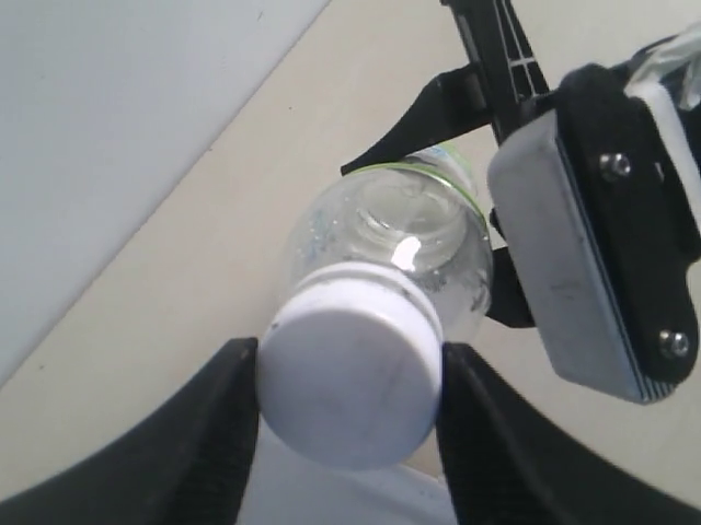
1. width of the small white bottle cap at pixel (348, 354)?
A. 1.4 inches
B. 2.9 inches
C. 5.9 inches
A.
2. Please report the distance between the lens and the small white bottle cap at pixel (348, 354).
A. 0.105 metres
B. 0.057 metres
A.
